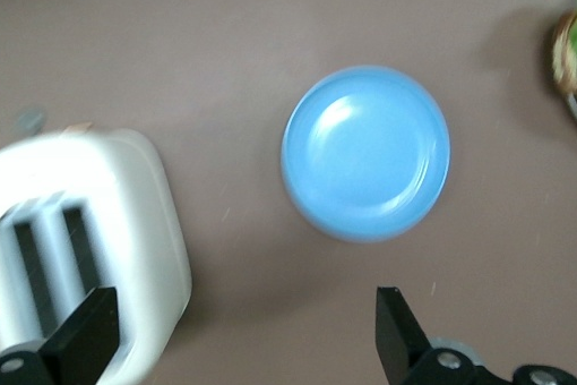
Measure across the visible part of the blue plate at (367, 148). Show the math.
Physical size ~ 20.1 cm
Edges: (282, 154), (449, 154)
Size in the image = 449 - 282 = 167 px
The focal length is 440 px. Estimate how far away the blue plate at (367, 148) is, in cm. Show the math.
Distance = focal length * physical size / size in the image = 440 * 20.1 / 167 = 53.0 cm
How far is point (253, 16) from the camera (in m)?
0.536
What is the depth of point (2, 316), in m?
0.353
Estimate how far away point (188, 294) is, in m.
0.495
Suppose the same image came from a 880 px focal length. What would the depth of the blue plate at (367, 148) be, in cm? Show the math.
Distance = focal length * physical size / size in the image = 880 * 20.1 / 167 = 105.9 cm
